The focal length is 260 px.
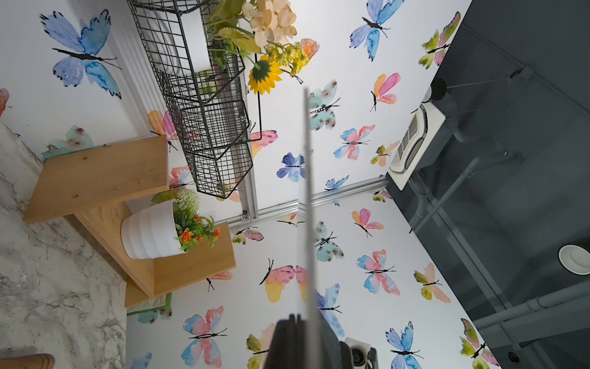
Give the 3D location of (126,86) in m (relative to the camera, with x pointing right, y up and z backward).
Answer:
(-0.315, 0.171, -0.485)

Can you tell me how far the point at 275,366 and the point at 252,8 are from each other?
0.333 m

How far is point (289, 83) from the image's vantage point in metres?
0.578

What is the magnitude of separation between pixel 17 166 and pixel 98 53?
0.222 meters

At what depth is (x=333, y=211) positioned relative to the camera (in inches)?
39.49

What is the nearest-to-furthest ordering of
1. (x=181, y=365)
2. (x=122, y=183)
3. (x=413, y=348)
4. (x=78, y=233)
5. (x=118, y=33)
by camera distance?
(x=118, y=33), (x=122, y=183), (x=78, y=233), (x=181, y=365), (x=413, y=348)

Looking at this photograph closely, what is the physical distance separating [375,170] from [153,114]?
2.505 feet

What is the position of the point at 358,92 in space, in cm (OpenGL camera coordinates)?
(16.5, 22.3, -67.4)

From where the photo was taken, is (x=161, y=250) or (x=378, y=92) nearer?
(x=161, y=250)

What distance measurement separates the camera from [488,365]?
755 mm

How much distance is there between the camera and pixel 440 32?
632 millimetres

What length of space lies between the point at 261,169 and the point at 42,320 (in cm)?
52.0

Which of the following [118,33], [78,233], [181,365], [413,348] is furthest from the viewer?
[413,348]

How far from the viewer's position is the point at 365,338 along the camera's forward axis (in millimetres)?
760

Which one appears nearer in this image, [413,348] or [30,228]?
[30,228]

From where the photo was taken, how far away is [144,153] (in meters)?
0.526

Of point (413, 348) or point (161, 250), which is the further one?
point (413, 348)

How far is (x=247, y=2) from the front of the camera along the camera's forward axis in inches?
12.83

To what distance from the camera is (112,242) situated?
0.536m

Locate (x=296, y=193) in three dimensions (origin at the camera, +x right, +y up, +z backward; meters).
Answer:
(0.005, -0.031, -0.914)

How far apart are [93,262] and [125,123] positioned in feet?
1.023

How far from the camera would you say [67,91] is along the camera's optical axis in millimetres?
452

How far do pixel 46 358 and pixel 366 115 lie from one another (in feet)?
2.617
